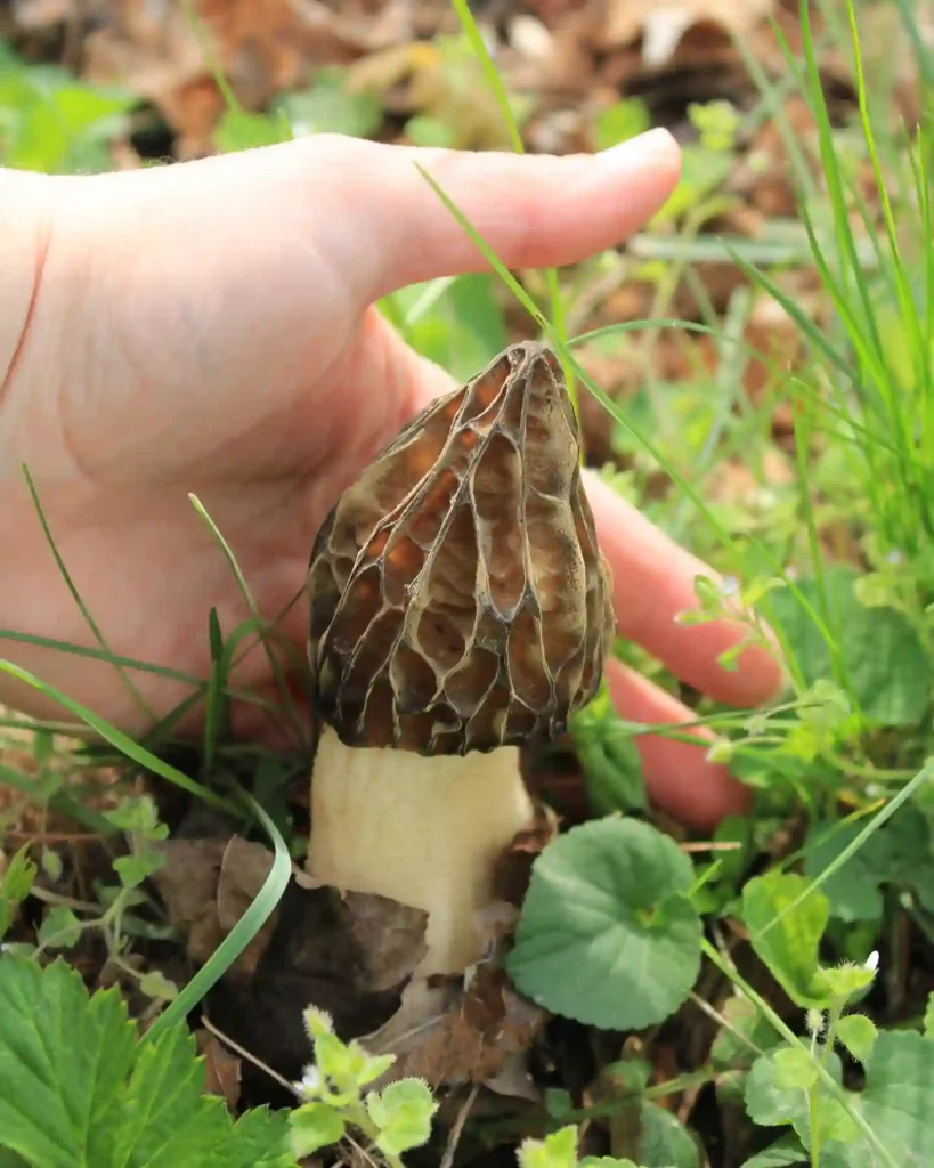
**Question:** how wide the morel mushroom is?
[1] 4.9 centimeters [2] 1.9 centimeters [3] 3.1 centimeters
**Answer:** [1] 4.9 centimeters

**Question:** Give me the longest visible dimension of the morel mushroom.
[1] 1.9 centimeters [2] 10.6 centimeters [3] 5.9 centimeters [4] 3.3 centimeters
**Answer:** [2] 10.6 centimeters

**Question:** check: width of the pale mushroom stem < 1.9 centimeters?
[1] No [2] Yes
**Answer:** [1] No

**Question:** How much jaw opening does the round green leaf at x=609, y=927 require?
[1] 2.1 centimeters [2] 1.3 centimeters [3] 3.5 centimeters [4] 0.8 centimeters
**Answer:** [3] 3.5 centimeters

